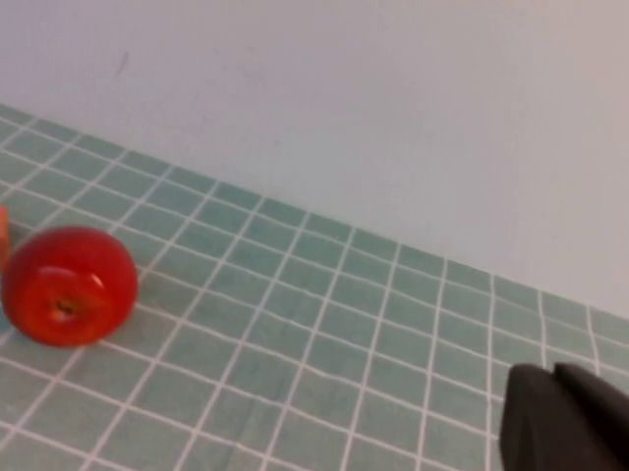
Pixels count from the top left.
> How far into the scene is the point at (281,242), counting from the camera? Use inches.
22.1 in.
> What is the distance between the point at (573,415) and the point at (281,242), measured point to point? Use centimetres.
47.5 cm.
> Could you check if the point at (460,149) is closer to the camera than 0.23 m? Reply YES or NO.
NO.
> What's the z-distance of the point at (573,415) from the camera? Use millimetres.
91 mm.
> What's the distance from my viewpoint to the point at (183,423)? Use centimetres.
38.8 cm.
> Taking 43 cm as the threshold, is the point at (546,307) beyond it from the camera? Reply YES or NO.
YES.
